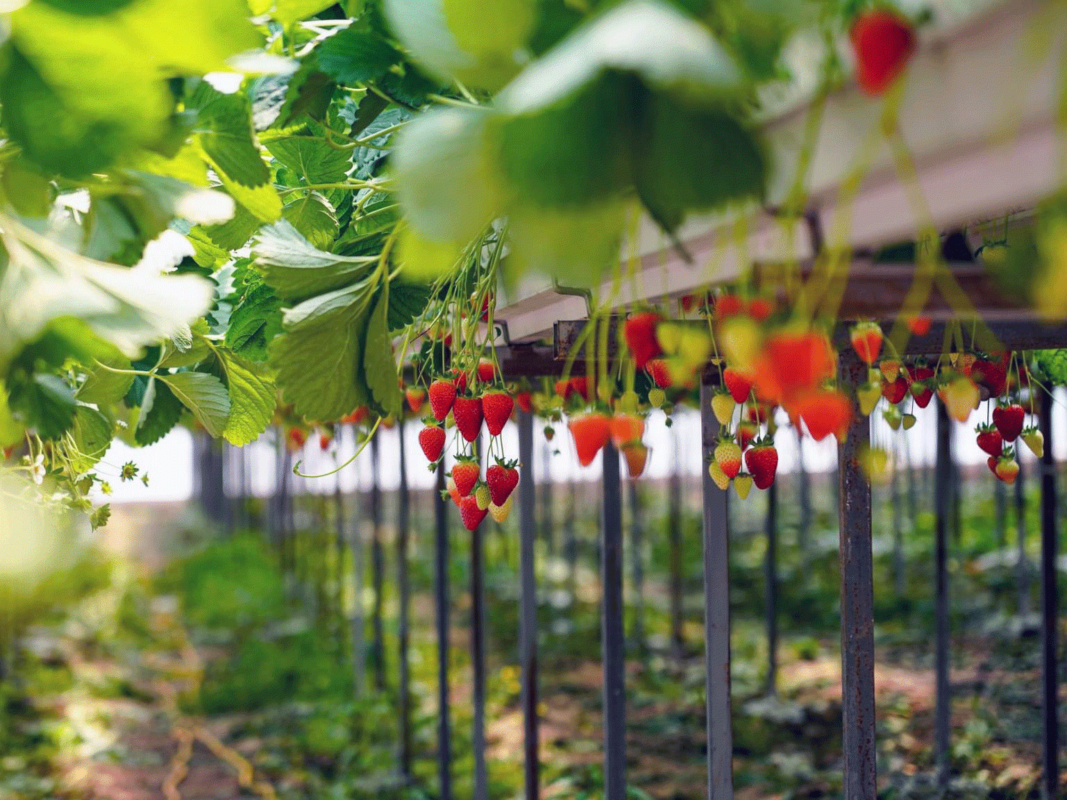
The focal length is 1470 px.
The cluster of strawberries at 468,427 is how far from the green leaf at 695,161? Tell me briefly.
Around 51.2 cm, point to point.
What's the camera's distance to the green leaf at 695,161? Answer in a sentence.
I'd say 71.7 cm.
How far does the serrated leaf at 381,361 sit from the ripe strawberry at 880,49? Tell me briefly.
Close to 46.5 cm.
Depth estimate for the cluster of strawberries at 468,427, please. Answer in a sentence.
The camera is 119.2 cm from the cluster of strawberries at 468,427.
